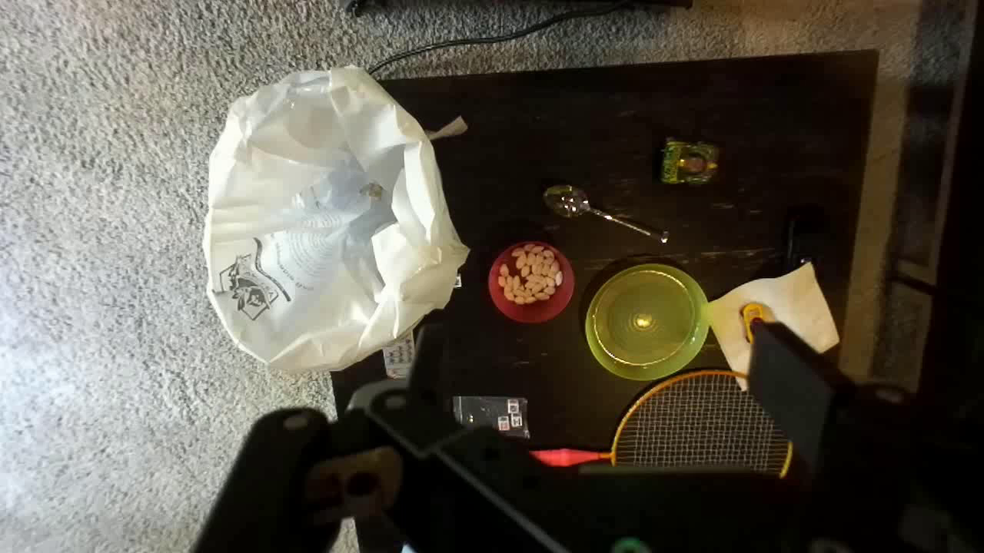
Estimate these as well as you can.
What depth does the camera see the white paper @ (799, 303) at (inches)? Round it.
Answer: about 33 in
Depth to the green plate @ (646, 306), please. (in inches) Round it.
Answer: about 33 in
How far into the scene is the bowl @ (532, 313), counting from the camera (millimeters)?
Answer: about 850 mm
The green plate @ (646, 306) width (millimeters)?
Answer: about 187 mm
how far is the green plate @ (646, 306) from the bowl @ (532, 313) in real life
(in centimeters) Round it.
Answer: about 17 cm
